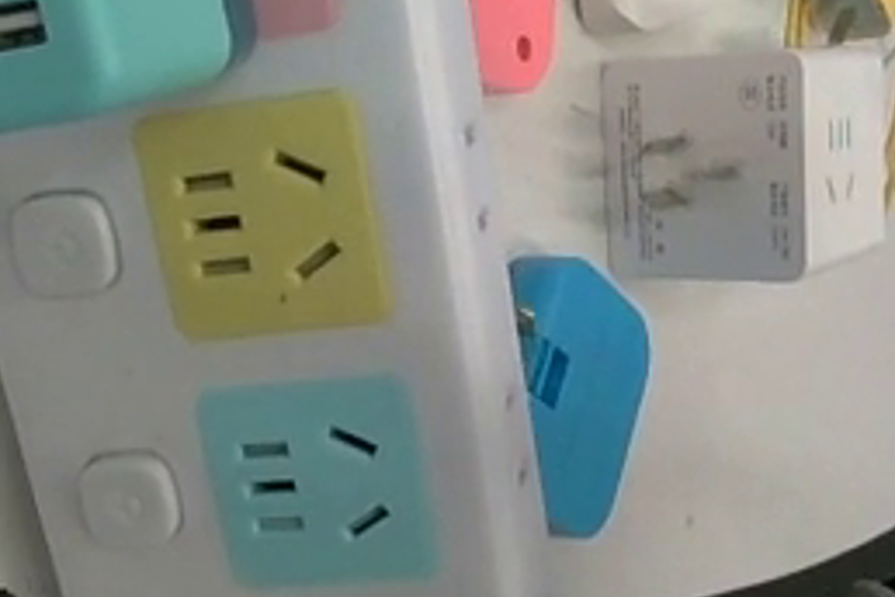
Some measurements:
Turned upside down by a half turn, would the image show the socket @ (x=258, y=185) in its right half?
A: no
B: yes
B
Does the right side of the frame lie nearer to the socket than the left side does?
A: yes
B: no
B
